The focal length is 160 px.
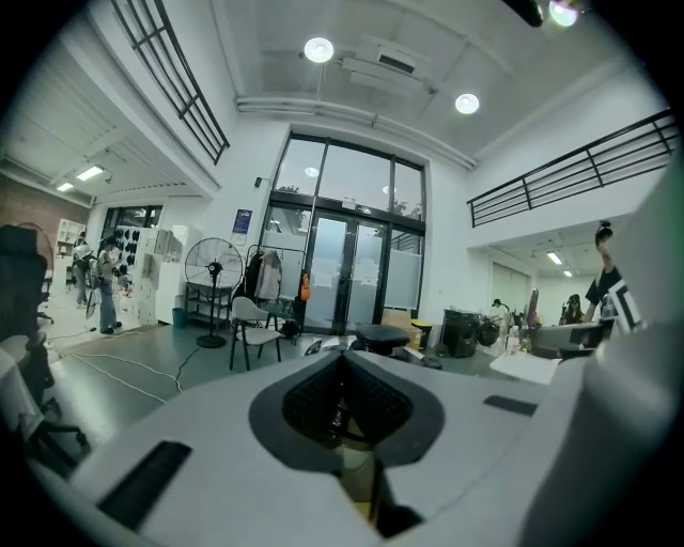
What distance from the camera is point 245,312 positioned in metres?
1.58

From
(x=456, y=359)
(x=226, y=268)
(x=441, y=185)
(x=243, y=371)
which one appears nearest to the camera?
(x=243, y=371)

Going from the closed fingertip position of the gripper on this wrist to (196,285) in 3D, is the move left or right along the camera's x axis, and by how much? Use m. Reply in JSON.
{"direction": "left", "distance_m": 2.310}

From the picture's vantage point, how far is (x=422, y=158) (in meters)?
3.48

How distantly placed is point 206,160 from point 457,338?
17.692 ft

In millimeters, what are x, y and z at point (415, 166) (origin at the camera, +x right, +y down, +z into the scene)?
(2047, -2923, 3749)

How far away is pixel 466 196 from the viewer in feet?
11.85

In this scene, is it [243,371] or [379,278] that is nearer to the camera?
[243,371]

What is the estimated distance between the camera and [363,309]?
10.717 ft

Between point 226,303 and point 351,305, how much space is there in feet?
7.66

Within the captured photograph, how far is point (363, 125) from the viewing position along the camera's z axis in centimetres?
302.9

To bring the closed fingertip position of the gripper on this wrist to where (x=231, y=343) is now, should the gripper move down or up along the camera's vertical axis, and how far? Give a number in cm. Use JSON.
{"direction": "down", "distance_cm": 98.7}

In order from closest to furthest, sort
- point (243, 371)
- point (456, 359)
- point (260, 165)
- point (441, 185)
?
1. point (243, 371)
2. point (456, 359)
3. point (260, 165)
4. point (441, 185)

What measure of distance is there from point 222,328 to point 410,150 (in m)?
5.70

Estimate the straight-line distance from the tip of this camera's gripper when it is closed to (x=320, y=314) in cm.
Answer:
315.0

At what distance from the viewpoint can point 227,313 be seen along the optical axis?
243.7 cm

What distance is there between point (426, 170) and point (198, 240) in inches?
217.04

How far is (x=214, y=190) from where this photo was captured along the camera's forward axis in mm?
2435

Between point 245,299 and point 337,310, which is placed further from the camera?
point 337,310

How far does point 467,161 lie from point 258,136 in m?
5.42

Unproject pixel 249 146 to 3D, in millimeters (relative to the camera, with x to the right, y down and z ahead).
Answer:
(-1951, -2687, 2667)

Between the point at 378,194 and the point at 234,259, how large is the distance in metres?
3.21

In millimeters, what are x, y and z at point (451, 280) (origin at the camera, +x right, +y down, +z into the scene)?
(2613, 198, 3378)

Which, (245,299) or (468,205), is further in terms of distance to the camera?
(468,205)

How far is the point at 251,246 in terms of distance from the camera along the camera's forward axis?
262.7 cm

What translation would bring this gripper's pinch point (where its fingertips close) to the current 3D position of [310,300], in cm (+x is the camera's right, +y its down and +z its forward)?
(-60.2, 51.0, 299.7)

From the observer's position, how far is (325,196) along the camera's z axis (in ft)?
10.61
